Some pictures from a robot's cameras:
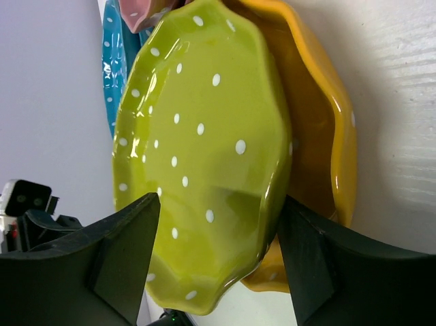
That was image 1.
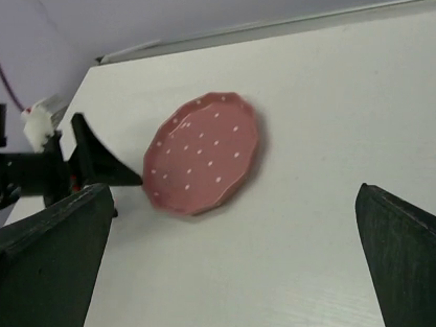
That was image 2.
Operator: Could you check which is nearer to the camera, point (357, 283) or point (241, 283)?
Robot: That's point (357, 283).
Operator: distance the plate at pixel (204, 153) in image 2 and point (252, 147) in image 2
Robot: Just about 8.0 cm.
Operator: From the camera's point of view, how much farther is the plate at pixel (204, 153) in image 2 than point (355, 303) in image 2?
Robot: My estimate is 18.7 cm.
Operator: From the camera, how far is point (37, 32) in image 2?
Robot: 86.8 cm or so.
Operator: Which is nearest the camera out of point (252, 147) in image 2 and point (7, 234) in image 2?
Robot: Point (7, 234) in image 2 is closer to the camera.
